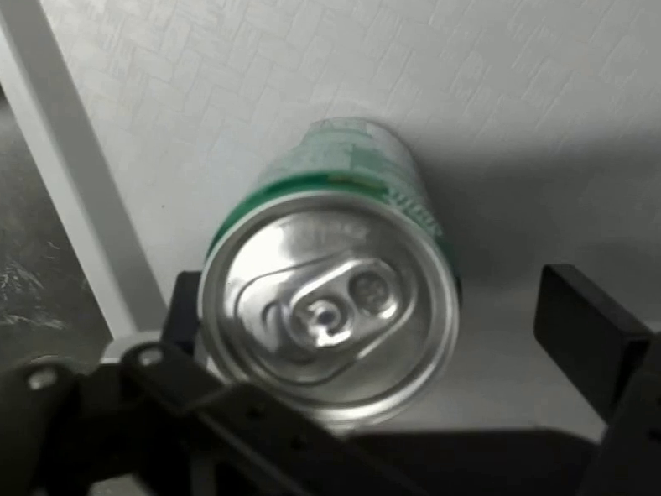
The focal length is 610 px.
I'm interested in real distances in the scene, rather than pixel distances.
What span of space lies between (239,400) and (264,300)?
42mm

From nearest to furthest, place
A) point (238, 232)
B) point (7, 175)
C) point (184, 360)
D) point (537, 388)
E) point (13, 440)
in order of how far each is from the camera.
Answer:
1. point (13, 440)
2. point (184, 360)
3. point (238, 232)
4. point (537, 388)
5. point (7, 175)

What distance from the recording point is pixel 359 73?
0.213 m

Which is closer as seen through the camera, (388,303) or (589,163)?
(388,303)

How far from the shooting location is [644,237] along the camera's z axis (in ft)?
0.725

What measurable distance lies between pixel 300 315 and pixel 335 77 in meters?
0.110

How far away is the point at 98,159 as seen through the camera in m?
0.234

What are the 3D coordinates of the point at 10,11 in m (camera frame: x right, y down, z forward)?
(-0.117, -0.087, 0.210)

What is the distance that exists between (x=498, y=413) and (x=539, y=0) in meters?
0.152

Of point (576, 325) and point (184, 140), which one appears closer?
point (576, 325)

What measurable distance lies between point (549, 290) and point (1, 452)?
5.10 inches

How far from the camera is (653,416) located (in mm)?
94

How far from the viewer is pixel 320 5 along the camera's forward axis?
0.207 m

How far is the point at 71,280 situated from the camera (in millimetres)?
420

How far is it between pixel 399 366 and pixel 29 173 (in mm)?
345

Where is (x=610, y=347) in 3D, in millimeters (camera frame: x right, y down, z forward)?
(57, 20, 135)

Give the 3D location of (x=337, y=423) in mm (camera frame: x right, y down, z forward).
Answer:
(1, 39, 140)

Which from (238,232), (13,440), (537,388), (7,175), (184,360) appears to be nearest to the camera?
(13,440)

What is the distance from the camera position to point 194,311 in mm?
133

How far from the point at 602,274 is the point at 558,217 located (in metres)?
0.026

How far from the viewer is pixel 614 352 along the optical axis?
133 millimetres

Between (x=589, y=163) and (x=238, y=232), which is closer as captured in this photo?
(x=238, y=232)

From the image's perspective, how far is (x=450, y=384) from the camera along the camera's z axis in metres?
0.250
